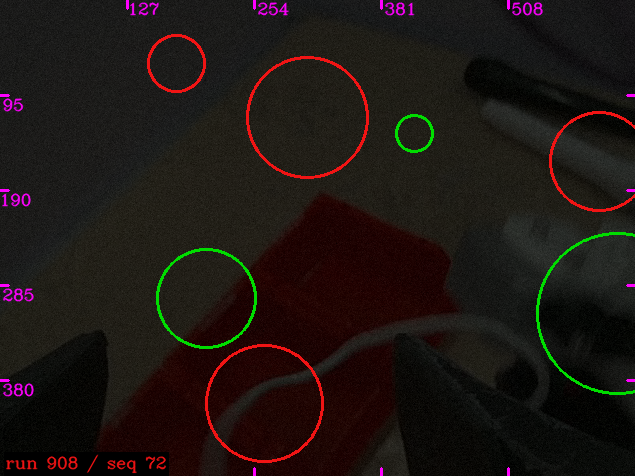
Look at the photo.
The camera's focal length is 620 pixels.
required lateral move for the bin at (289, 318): right
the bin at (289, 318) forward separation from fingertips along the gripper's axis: 25.4 centimeters
